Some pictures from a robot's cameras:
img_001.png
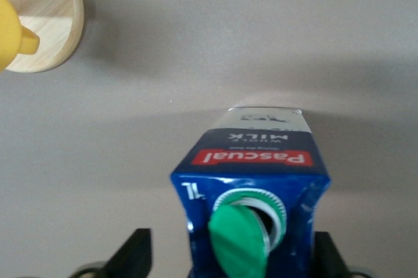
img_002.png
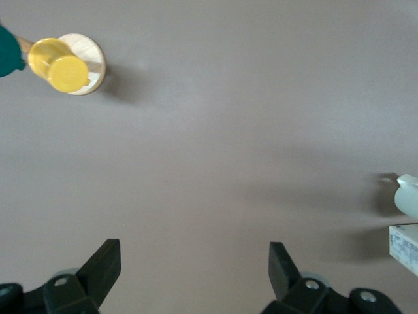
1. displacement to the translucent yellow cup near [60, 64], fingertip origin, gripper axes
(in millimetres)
236 mm left, 195 mm up and 263 mm forward from the fingertips.
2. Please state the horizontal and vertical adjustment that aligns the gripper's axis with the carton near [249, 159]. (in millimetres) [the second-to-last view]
10 mm right and 57 mm up to line up with the carton near [249, 159].
